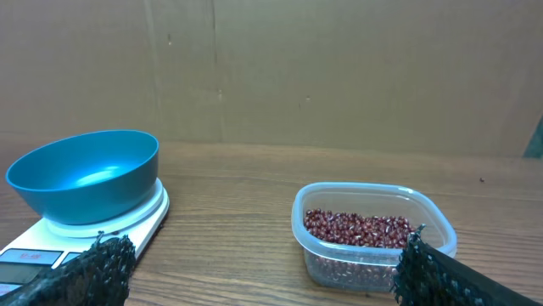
**In the gripper's camera frame: up or down to point at the container at pixel (345, 267)?**
Move the hand down.

**In 3D, how far are the fingertips from the white scale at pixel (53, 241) in cm?**
That's about 34.6 cm.

**tool tip to the blue bowl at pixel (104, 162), distance please
Use cm.**
roughly 41.5 cm

**Is the container at pixel (345, 267) positioned to the left or right of the gripper in this frame?**
Right, no doubt.

